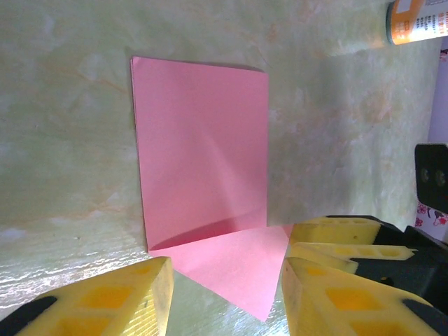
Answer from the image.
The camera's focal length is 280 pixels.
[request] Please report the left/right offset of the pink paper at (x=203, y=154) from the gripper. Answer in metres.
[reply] left by 0.015 m
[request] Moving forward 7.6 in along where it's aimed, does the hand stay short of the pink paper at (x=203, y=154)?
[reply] no
